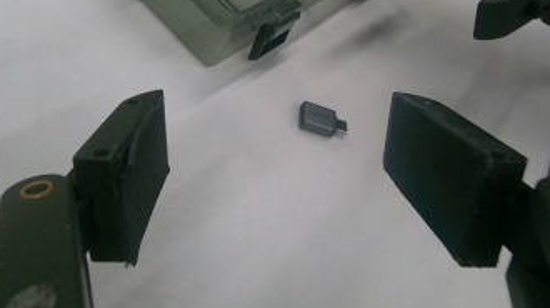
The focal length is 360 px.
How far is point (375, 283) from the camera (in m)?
0.161
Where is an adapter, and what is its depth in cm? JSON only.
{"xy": [320, 119], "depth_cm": 18.8}
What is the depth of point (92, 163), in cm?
6.8
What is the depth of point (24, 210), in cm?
6.2
